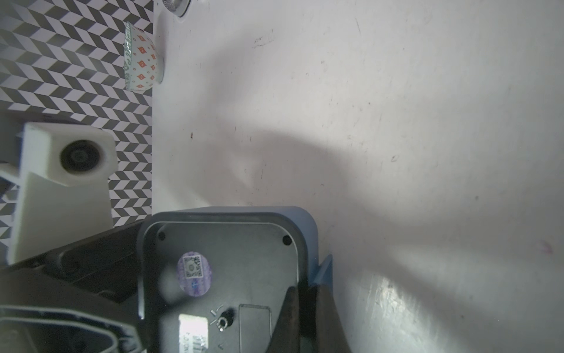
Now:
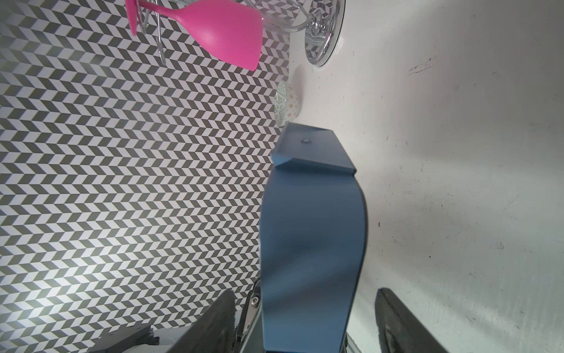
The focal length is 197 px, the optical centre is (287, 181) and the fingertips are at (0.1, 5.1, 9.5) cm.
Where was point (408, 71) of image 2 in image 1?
[254, 43]
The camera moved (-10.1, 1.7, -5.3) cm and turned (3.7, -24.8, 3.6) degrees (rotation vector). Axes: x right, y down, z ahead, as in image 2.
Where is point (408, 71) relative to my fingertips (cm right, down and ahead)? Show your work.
Match in image 1: (254, 43)
Lens distortion: small
Corrected for the turn = (254, 43) rotated by (-3.7, 24.8, -3.6) degrees = (332, 59)
Disparity in x = 332 - 408 = -76 px
Pixels from centre = 332 - 287 = 45 px
Depth = (focal length * move right - pixels from centre * move ahead) / disparity = (197 * (-10.1) - 45 * (-5.3)) / (-76) = (-1989.7 - (-238.5)) / (-76) = -1751.2 / (-76) = 23.0 cm
Right of the camera ~ 14.1 cm
Down from the camera ~ -11.9 cm
Offset = (right, down, depth) - fingertips = (14.1, -11.9, 23.0) - (0.1, 5.1, 9.5) = (14.0, -17.0, 13.5) cm
Is that point where the fingertips would close? no
